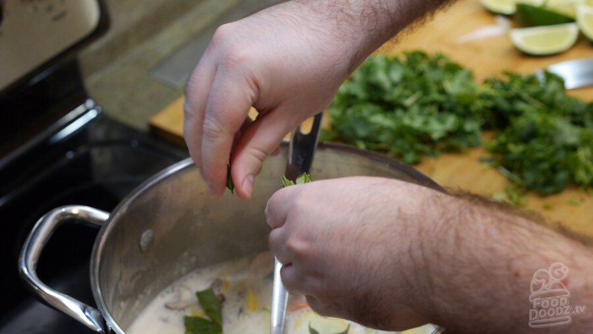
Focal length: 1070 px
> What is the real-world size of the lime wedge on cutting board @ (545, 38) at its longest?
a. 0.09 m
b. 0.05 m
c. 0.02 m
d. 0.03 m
b.
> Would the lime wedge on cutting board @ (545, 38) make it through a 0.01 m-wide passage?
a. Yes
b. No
b.
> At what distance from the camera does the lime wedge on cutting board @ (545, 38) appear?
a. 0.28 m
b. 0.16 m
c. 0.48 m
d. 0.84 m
d.
